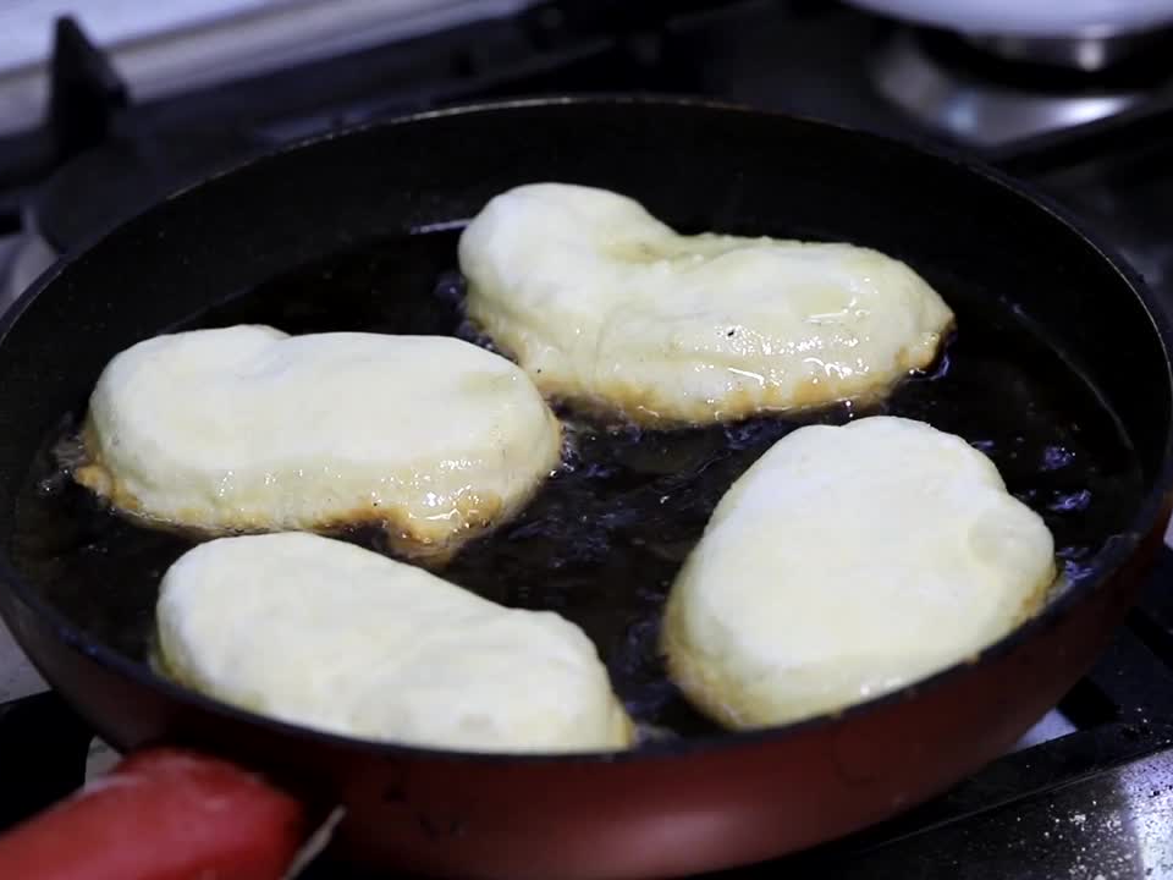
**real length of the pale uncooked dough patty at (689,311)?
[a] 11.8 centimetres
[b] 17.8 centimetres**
a

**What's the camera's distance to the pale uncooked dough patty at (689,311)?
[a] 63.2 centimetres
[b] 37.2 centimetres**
a

